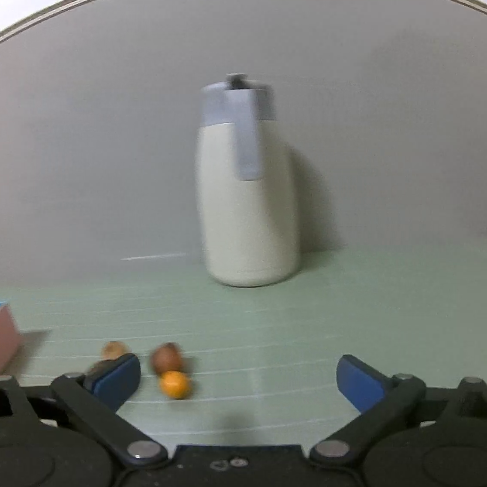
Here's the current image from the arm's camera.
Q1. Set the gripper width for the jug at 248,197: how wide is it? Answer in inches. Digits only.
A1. 5.0

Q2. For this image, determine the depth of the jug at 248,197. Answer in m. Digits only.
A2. 0.368

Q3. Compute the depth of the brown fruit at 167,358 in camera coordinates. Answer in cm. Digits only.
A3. 24.3

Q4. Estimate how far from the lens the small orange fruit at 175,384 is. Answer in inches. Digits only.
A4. 9.0

